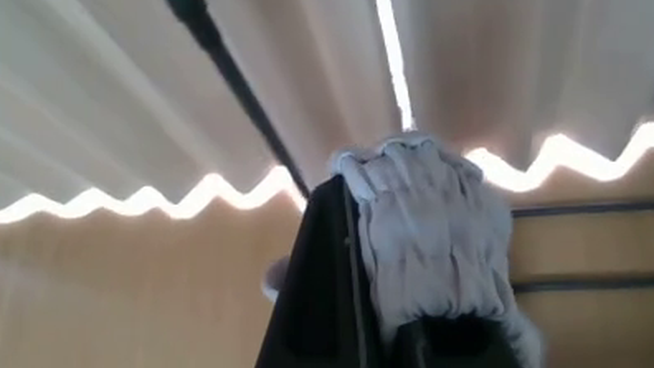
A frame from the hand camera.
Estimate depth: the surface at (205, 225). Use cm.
134 centimetres
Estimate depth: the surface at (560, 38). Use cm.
81 centimetres
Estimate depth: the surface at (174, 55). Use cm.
86 centimetres
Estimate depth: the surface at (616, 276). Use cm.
105 centimetres
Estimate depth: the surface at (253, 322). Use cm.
121 centimetres
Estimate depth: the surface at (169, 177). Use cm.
127 centimetres
